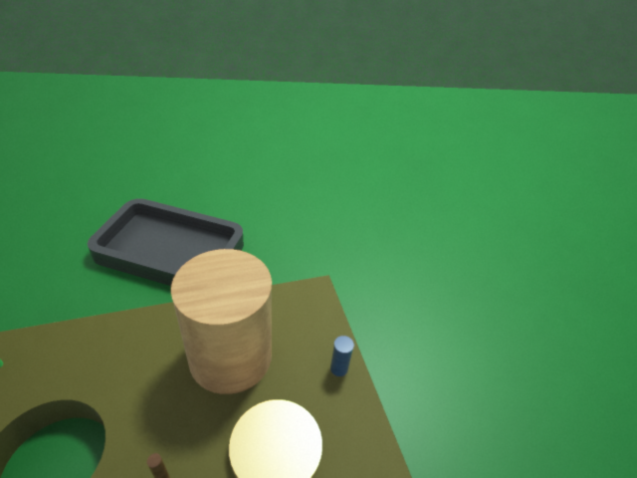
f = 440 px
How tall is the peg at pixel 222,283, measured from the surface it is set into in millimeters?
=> 58
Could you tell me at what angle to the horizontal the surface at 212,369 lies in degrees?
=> 90
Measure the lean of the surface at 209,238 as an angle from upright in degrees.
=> 90
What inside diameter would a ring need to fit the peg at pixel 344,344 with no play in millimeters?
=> 10
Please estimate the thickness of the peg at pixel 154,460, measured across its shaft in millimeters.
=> 5
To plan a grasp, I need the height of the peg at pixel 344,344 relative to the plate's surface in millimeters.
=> 23
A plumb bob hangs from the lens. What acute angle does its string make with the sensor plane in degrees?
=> 43
